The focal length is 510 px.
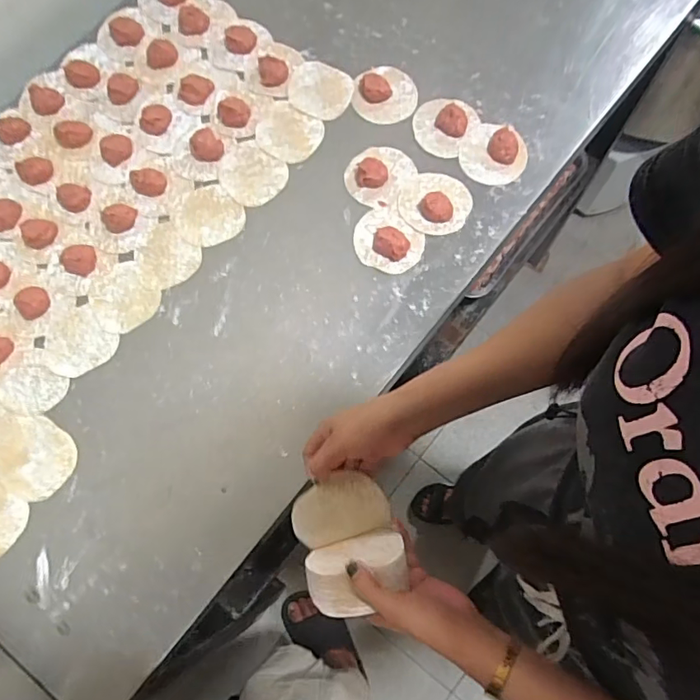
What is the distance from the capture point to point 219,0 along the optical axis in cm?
73.5

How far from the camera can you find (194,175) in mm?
650

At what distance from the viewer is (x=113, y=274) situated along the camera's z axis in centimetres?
61.6

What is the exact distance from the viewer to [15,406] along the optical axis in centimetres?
56.6

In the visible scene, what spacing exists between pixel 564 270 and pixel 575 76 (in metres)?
0.817

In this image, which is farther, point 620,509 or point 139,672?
point 139,672

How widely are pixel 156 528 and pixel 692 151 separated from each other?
1.752 ft

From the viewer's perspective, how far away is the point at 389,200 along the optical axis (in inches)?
24.26

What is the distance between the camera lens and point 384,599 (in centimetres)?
38.8

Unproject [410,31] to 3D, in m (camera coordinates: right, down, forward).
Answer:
(0.081, -0.402, 0.696)

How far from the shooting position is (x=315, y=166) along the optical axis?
647 millimetres

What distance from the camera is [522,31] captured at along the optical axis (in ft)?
2.322

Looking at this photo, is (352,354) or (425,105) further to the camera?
(425,105)

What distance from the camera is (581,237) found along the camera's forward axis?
1.432m

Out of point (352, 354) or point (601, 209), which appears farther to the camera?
point (601, 209)

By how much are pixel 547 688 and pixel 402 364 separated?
329 mm

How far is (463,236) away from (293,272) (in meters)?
0.201

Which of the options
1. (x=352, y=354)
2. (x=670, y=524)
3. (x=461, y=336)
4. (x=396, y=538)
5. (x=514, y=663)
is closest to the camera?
(x=670, y=524)

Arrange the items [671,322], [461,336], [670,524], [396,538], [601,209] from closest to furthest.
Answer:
[670,524]
[671,322]
[396,538]
[461,336]
[601,209]

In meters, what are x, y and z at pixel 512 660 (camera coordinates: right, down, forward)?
(0.123, 0.234, 0.354)

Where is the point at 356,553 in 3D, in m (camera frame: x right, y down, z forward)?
(0.007, 0.182, 0.435)

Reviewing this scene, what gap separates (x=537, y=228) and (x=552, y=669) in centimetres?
79.3

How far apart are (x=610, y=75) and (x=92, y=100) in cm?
65.7
